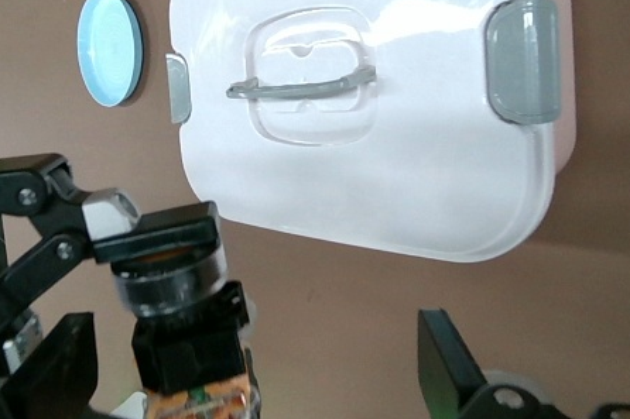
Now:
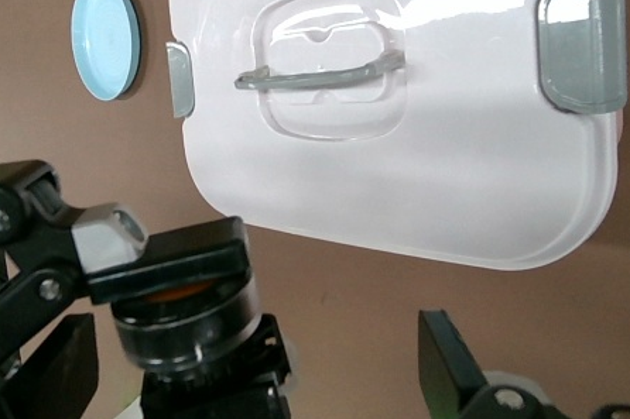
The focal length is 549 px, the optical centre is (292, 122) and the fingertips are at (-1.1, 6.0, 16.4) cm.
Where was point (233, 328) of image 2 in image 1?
[203, 284]
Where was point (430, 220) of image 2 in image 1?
[394, 217]
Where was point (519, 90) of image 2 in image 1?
[471, 103]
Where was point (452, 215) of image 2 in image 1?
[413, 212]
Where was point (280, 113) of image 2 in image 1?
[267, 120]
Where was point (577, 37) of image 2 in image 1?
[517, 58]
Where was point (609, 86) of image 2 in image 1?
[545, 100]
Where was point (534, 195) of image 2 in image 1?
[483, 195]
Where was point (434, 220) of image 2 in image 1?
[398, 217]
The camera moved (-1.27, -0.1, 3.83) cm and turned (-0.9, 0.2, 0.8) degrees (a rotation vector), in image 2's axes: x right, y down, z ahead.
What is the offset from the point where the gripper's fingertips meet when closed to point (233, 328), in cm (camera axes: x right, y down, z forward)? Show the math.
In image 1: (203, 284)
Lens distortion: small
Without the rotation = (203, 284) rotated by (0.9, -0.2, -0.8) degrees = (204, 276)
Shift in y = 276 - 328 = -52 px
Pixels from centre = 276 - 122 = 154 px
Depth = (focal length * move down - pixels from centre * move ahead) / shift = (549 * (-0.1) - 154 * 3.83) / (-52) = (-54.9 - 589.82) / (-52) = -644.72 / (-52) = 12.4 cm
Right of the camera = (x - centre x) * depth / focal length = (233 - 292) * 12.4 / 549 = -1.3 cm
Down from the camera = (y - centre y) * depth / focal length = (328 - 122) * 12.4 / 549 = 4.7 cm
Offset = (right, down, depth) - fingertips = (-1.3, 4.7, 12.4) - (-1.1, 6.0, 16.4) = (-0.2, -1.3, -4.0) cm
Would closing now pinch that exact spot? maybe
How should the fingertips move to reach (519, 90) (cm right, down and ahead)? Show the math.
In image 1: (471, 103)
Lens distortion: small
Without the rotation = (471, 103) rotated by (0.9, -0.2, -0.8) degrees = (469, 92)
Shift in x = 469 - 519 = -50 px
Pixels from centre = 469 - 292 = 177 px
Depth = (focal length * move right - pixels from centre * move ahead) / shift = (549 * (-1.27) - 177 * 3.83) / (-50) = (-697.23 - 677.91) / (-50) = -1375.14 / (-50) = 27.5 cm
Right of the camera = (x - centre x) * depth / focal length = (519 - 292) * 27.5 / 549 = 11.4 cm
Down from the camera = (y - centre y) * depth / focal length = (90 - 122) * 27.5 / 549 = -1.6 cm
Offset = (right, down, depth) - fingertips = (11.4, -1.6, 27.5) - (-1.1, 6.0, 16.4) = (12.5, -7.6, 11.1) cm
Would closing now pinch that exact spot? no
